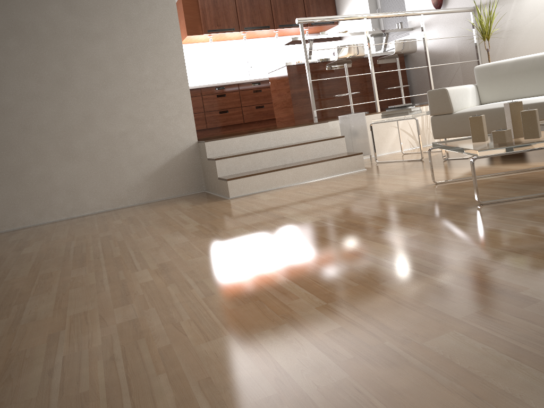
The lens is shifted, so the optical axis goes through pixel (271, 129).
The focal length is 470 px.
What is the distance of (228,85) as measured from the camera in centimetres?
739

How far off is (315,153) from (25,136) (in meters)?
2.35

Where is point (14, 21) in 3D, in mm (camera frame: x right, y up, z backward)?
(-2022, 849, -3655)

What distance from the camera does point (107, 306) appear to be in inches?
60.7

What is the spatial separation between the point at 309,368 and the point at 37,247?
2318mm

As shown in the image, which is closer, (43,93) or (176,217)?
(176,217)

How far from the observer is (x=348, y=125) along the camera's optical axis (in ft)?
14.5

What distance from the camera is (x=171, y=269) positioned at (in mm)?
1854

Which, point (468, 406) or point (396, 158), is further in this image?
point (396, 158)

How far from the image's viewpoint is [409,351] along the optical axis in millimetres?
976

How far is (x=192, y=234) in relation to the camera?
2446mm

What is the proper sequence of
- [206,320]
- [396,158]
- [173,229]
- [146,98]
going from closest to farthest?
[206,320] < [173,229] < [146,98] < [396,158]

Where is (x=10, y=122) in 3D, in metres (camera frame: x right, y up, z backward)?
(-2.03, 0.05, -3.61)

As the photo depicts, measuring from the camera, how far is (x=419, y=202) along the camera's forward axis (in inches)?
93.7

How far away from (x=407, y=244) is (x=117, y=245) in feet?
5.03

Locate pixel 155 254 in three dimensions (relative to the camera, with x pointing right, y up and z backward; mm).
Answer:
(-535, -574, -2144)

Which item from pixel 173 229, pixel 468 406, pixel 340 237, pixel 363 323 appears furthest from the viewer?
pixel 173 229

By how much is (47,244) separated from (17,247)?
8.9 inches

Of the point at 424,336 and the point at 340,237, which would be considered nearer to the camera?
the point at 424,336

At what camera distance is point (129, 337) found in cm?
126

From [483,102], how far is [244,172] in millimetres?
2121

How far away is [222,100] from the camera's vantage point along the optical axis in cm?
734

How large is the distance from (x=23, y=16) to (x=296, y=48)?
549cm
